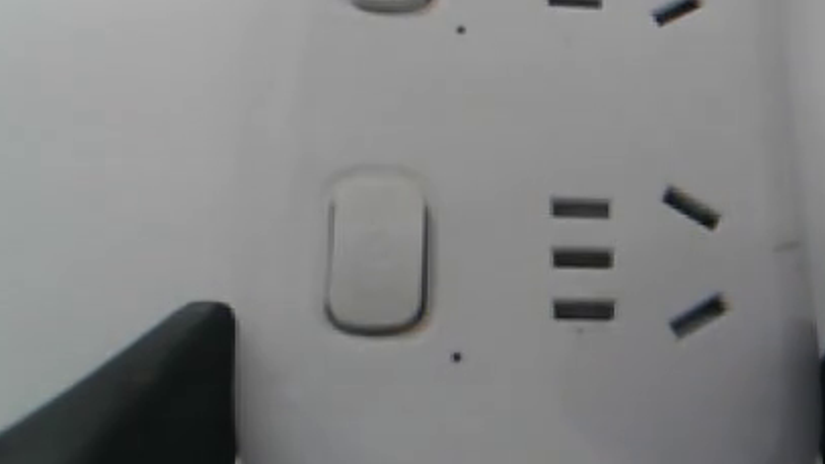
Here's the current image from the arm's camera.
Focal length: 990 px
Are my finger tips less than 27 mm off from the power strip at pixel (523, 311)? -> yes
